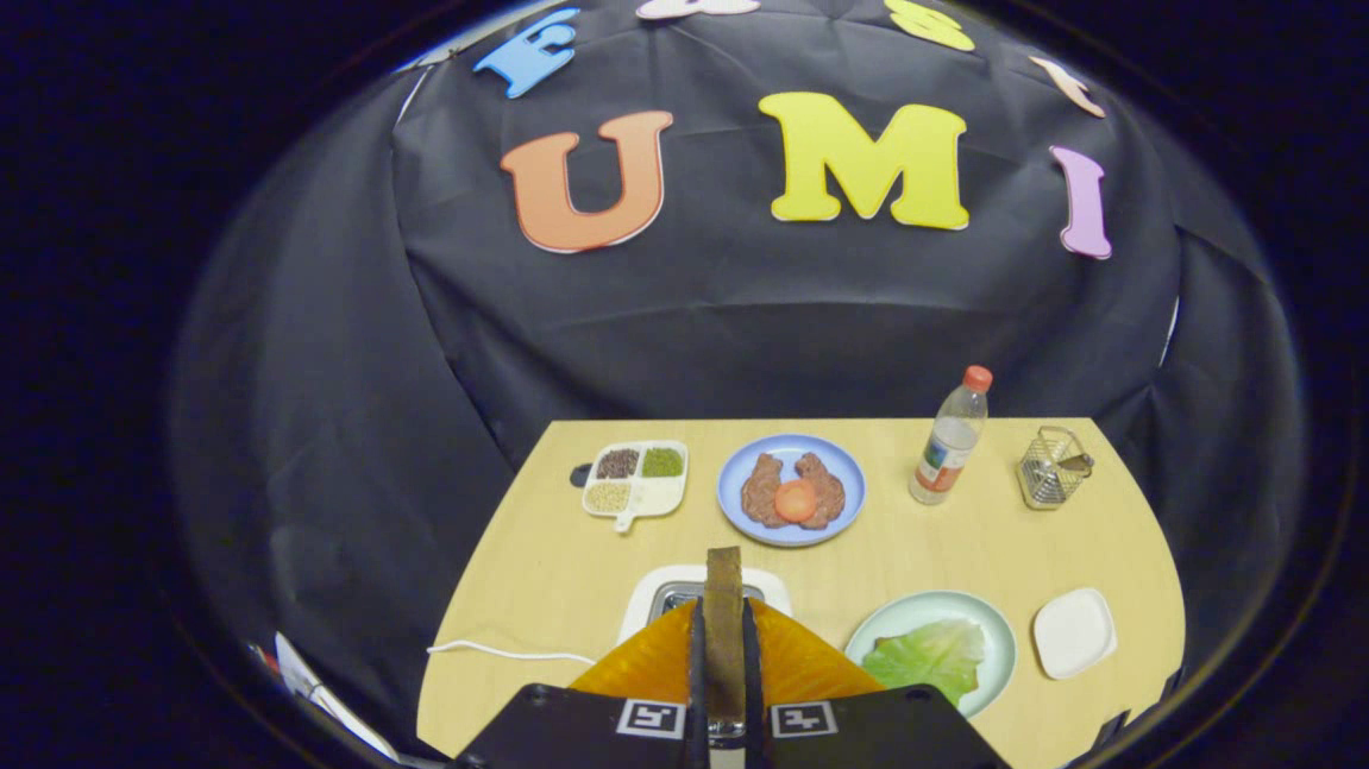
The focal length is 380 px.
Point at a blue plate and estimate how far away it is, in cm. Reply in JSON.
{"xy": [784, 447], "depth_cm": 58.9}
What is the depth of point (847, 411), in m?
0.791
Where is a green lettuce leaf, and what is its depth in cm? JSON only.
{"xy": [931, 655], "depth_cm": 29.2}
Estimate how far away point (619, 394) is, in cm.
76.7
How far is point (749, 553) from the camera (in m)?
0.461
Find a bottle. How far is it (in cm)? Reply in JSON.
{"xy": [964, 411], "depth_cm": 38.4}
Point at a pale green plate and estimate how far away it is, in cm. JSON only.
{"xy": [927, 607], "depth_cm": 35.1}
